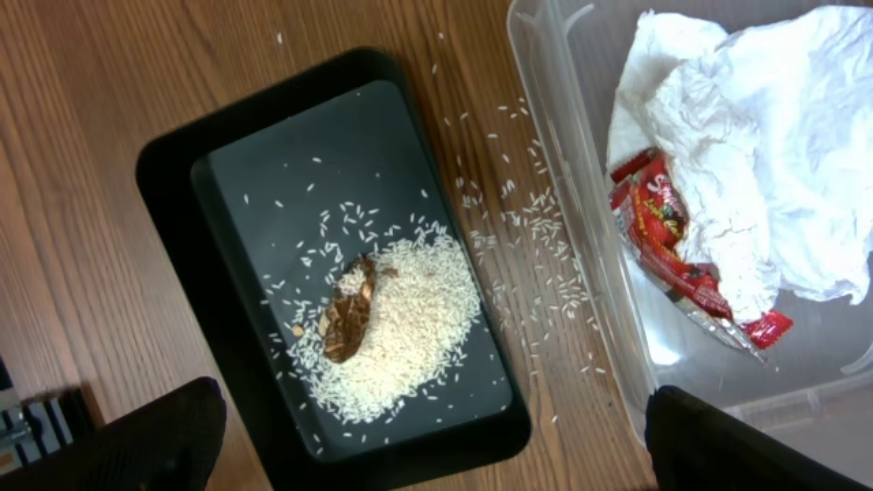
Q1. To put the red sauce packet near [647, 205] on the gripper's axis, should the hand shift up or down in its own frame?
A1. Down

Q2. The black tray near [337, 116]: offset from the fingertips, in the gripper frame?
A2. 6.8 cm left, 2.1 cm up and 23.3 cm forward

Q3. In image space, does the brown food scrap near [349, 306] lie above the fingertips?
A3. Yes

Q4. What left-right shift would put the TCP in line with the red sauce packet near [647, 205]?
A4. 12.4 cm right

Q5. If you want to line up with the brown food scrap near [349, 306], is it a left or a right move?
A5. Left

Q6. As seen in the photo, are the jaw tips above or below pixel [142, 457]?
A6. Above

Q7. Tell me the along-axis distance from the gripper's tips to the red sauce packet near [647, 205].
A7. About 17.7 cm

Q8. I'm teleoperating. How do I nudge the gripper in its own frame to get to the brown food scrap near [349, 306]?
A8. 5.9 cm left, 9.3 cm down and 17.8 cm forward

